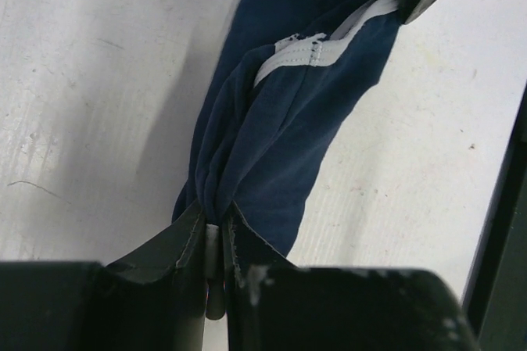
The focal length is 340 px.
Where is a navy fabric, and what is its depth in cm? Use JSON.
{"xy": [267, 124], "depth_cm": 12.8}
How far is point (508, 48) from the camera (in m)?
0.238
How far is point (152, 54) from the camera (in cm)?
15.1
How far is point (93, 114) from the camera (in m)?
0.144
